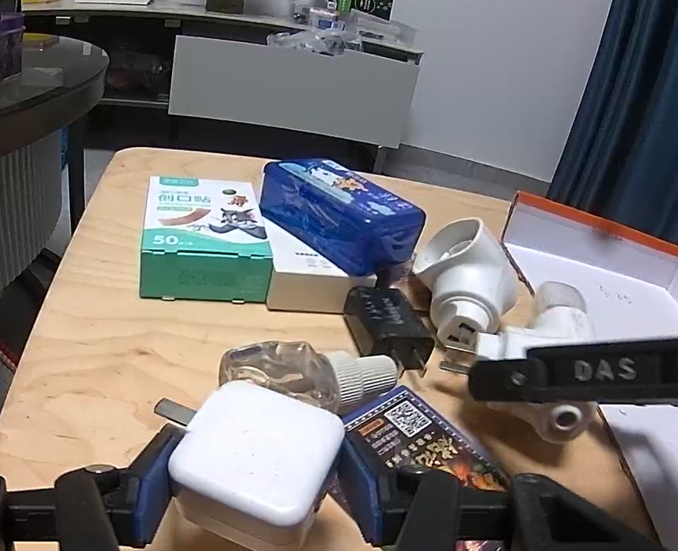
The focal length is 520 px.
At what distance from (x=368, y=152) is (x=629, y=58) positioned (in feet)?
3.118

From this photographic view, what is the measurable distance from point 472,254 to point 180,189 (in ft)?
0.590

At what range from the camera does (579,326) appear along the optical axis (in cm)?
23.9

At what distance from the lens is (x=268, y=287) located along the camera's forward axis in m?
0.277

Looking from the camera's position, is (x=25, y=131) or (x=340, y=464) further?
(x=25, y=131)

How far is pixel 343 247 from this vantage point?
0.920 feet

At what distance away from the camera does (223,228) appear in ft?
0.925

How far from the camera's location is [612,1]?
1466mm

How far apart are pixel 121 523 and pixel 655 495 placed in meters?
0.262

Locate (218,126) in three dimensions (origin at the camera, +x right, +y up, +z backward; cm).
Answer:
(-37.1, 48.1, -158.8)

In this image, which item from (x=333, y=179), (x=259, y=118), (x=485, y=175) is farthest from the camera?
(x=485, y=175)

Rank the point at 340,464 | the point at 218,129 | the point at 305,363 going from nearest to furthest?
the point at 340,464 < the point at 305,363 < the point at 218,129

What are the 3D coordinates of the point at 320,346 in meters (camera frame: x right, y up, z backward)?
(-0.009, -0.036, -0.265)

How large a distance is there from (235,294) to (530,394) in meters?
0.161

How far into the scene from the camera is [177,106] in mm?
1205

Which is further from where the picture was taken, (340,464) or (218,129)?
(218,129)

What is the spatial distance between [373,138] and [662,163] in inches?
35.09

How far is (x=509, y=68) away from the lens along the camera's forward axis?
1.699m

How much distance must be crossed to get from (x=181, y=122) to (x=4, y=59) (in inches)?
49.66

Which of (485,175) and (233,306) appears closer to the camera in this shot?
(233,306)

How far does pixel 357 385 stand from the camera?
0.210m

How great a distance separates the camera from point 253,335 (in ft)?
0.851

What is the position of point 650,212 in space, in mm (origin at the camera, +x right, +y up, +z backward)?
(971, 214, -1403)
